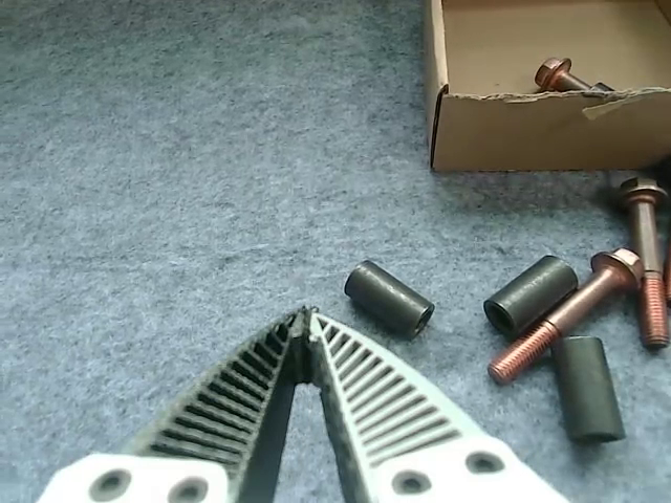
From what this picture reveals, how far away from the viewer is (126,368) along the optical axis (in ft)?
0.65

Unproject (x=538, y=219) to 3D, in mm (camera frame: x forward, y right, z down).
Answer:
(219, 93, -14)

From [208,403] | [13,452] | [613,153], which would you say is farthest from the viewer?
[613,153]

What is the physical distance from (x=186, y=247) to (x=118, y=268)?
0.107 ft

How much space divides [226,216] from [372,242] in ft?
0.25

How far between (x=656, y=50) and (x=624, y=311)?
0.17 m

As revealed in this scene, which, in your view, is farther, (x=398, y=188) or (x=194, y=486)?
(x=398, y=188)

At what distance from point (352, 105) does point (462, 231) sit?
10.5 centimetres

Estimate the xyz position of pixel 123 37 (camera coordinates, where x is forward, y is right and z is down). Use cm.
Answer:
(33.4, -15.0, -15.0)

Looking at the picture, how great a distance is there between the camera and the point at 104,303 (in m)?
0.22

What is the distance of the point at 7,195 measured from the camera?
0.857ft

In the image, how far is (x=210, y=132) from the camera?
272 millimetres

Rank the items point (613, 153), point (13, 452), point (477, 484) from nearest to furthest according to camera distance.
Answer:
point (477, 484) → point (13, 452) → point (613, 153)

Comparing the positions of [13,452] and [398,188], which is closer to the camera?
[13,452]

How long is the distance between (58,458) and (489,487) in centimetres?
17.6

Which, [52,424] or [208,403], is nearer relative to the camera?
[208,403]

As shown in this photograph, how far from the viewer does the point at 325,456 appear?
17.3 centimetres

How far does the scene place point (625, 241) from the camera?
0.684 ft

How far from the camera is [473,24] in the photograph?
297mm

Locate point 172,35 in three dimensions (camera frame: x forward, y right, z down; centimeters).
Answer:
(32.9, -11.4, -14.9)

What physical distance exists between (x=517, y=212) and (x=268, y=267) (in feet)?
0.39

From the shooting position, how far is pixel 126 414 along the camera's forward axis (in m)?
0.19

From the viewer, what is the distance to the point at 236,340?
201 mm
